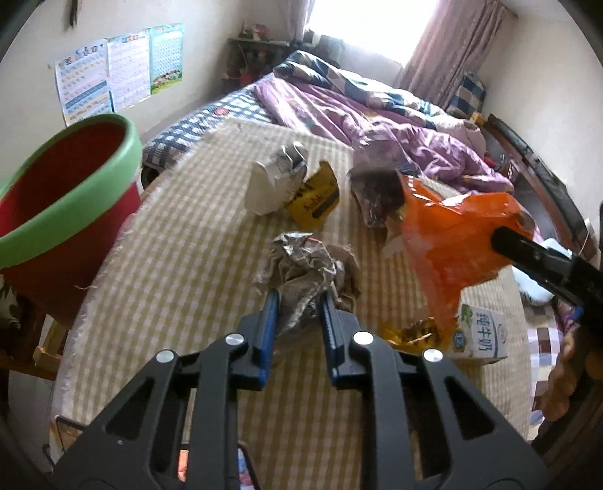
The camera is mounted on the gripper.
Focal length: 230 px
To grasp the yellow packet at pixel (317, 198), the gripper must open about 4 centimetres.
The span of the yellow packet at pixel (317, 198) along its longest direction is 6 centimetres.
